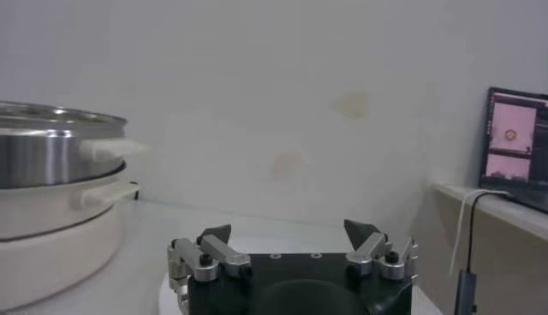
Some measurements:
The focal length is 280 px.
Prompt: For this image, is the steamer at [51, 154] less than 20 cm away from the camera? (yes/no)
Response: No.

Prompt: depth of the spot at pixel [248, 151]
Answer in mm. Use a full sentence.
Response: From where the picture was taken, the spot at pixel [248, 151] is about 707 mm away.

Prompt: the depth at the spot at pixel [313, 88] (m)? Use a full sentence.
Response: The distance from the camera to the spot at pixel [313, 88] is 0.691 m.

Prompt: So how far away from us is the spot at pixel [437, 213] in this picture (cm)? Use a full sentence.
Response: The spot at pixel [437, 213] sits 74.1 cm from the camera.

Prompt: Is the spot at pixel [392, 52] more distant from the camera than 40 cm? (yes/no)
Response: Yes.

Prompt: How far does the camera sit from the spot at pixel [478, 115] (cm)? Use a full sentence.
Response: From where the picture was taken, the spot at pixel [478, 115] is about 71.4 cm away.

